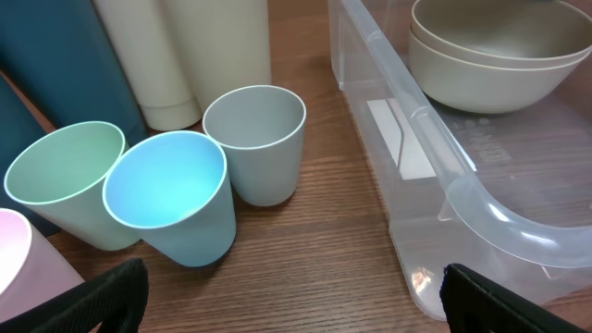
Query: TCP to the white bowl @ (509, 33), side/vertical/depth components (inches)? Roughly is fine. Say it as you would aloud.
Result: right: ten inches, then up: two inches, then forward: thirteen inches
